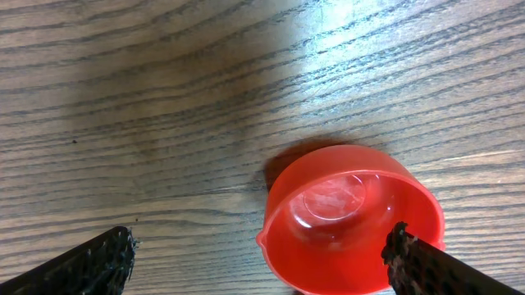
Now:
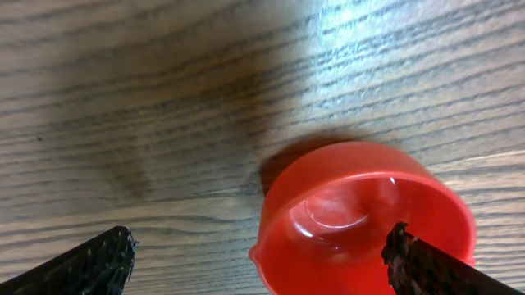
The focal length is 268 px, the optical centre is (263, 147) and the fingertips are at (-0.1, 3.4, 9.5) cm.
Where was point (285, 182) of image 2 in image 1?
[286, 179]
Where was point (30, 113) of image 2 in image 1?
[68, 120]
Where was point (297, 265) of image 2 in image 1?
[296, 251]
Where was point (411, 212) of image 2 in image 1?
[394, 206]
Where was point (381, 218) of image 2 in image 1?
[368, 211]
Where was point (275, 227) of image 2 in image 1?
[277, 218]
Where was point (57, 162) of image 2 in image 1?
[89, 162]
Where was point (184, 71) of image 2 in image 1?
[200, 84]
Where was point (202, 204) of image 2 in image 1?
[213, 199]
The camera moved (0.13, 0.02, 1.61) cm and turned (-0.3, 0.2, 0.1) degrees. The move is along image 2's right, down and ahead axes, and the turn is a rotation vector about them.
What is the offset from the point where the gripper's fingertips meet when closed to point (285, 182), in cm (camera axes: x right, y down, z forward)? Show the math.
In image 1: (286, 179)
Lens distortion: small
With the camera's turn undone = (286, 179) rotated by (0.3, -0.2, -0.1) degrees = (285, 178)
Disparity in y = 178 − 182 = -4 px, too small to triangulate
Estimated depth ≈ 8.9 cm
Right of the camera = (x − centre x) × depth / focal length = (285 − 263) × 8.9 / 268 = 0.7 cm
Down from the camera = (y − centre y) × depth / focal length = (182 − 147) × 8.9 / 268 = 1.2 cm
Offset = (right, down, depth) − fingertips = (0.7, 1.2, 8.9) − (-0.1, 3.4, 9.5) = (0.8, -2.2, -0.6) cm
Would closing now pinch that exact spot? no
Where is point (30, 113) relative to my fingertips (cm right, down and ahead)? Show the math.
In image 1: (68, 120)
Lens distortion: small
With the camera's turn undone = (68, 120) rotated by (0.3, -0.2, -0.1) degrees = (66, 119)
Disparity in x = 66 − 30 = 36 px
Pixels from centre = 66 − 263 = -197 px
Depth = (focal length × move right − pixels from centre × move ahead) / disparity = (268 × 0.13 − (-197) × 1.61) / 36 = (34.84 − (-317.17)) / 36 = 352.01 / 36 = 9.8 cm
Right of the camera = (x − centre x) × depth / focal length = (30 − 263) × 9.8 / 268 = -8.5 cm
Down from the camera = (y − centre y) × depth / focal length = (113 − 147) × 9.8 / 268 = -1.2 cm
Offset = (right, down, depth) − fingertips = (-8.5, -1.2, 9.8) − (-0.1, 3.4, 9.5) = (-8.4, -4.6, 0.3) cm
Would closing now pinch that exact spot? no
